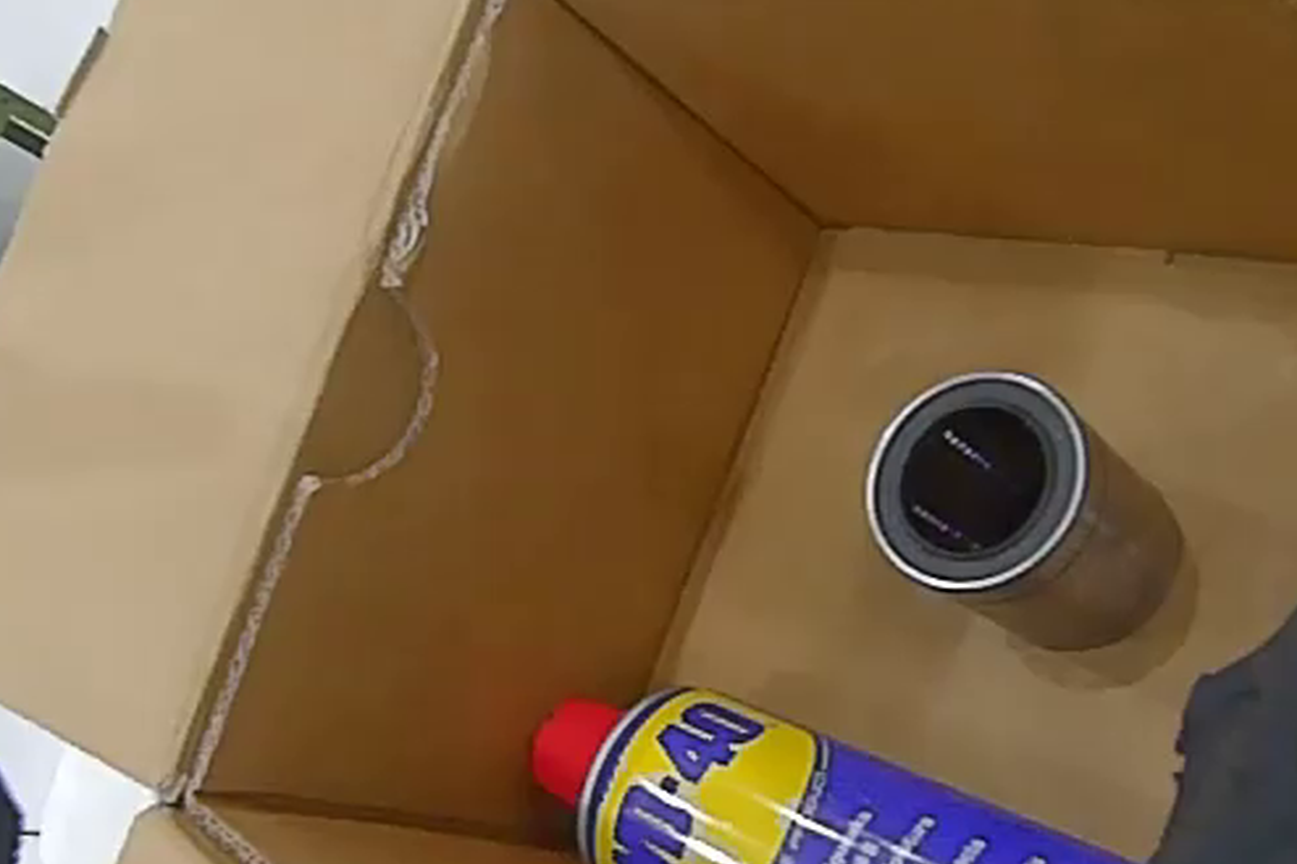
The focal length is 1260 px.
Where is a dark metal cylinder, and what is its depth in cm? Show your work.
Position in the image: (1006, 502)
Endpoints: (904, 408), (1130, 634)
Size in the image = √((1130 − 904)² + (634 − 408)²) = 320 px
True size ≈ 8.1 cm
Depth = focal length × true size / size in the image = 1260 × 8.1 / 320 = 31.9 cm
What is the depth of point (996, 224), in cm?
36.1
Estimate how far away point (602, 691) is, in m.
0.394
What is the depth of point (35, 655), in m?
0.327
